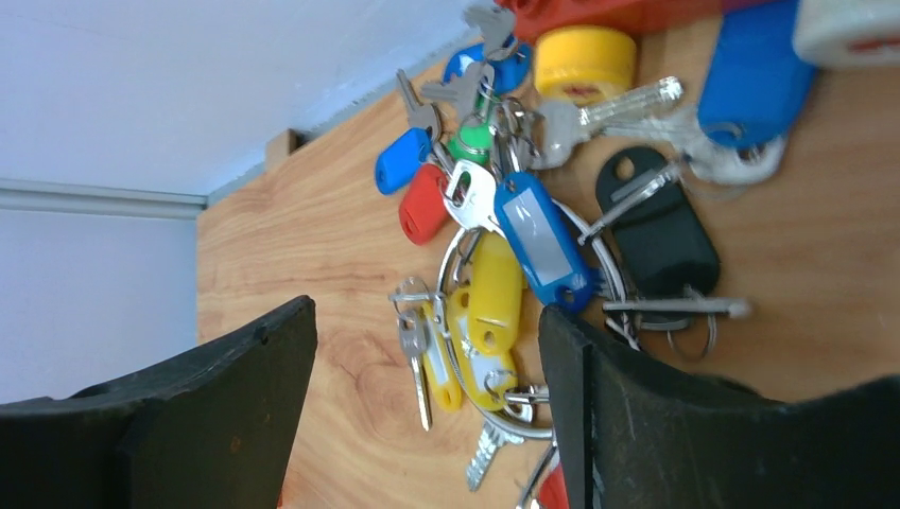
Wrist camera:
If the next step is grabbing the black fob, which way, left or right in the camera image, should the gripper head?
right
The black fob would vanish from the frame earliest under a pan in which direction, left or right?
left
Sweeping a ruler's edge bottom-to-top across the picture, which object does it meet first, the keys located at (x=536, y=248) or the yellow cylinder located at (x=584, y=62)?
the keys
